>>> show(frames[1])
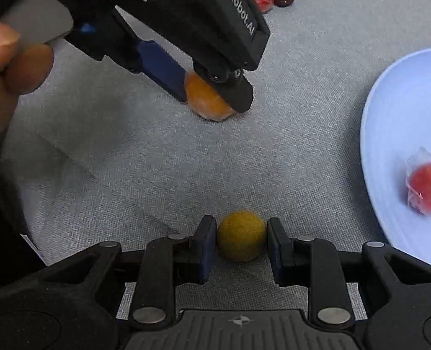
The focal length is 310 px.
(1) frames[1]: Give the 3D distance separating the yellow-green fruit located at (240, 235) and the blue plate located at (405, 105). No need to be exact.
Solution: 151 millimetres
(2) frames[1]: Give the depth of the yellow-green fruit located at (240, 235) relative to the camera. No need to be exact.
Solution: 128 millimetres
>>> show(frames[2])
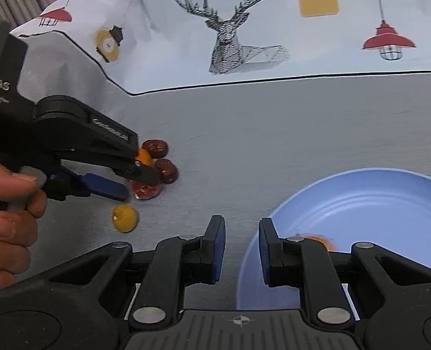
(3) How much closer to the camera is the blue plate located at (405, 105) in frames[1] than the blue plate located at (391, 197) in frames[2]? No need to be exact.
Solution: 51 millimetres
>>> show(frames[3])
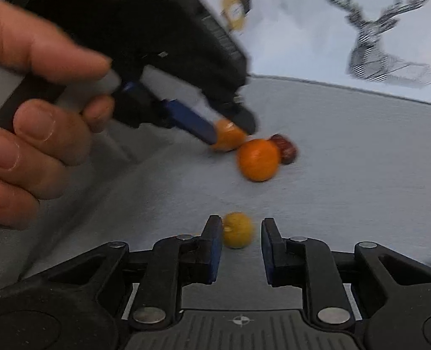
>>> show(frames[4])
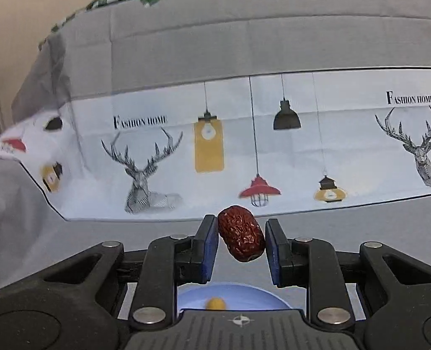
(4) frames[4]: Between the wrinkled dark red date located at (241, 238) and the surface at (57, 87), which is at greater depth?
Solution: The surface at (57, 87)
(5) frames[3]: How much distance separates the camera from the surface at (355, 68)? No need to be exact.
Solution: 377 millimetres
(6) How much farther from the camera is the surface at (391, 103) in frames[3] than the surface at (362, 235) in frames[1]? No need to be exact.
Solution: 164 millimetres
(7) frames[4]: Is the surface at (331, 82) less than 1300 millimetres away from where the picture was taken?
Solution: Yes
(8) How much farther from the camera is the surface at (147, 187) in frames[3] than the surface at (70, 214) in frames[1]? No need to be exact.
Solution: 120 millimetres
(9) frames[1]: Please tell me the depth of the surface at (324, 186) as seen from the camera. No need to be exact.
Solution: 177 millimetres
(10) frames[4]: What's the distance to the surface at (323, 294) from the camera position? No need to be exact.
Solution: 66 millimetres
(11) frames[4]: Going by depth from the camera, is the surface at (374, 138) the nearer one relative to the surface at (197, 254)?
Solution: No
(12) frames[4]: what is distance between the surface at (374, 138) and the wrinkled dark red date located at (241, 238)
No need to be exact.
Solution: 596 millimetres
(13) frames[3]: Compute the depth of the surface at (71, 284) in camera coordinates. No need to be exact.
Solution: 72 millimetres
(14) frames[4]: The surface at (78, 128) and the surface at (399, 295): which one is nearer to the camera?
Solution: The surface at (399, 295)
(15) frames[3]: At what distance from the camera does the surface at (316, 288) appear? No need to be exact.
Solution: 70 millimetres
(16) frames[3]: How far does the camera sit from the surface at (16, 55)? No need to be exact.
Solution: 101 millimetres
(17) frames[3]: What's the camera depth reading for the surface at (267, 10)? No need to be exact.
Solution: 464 millimetres
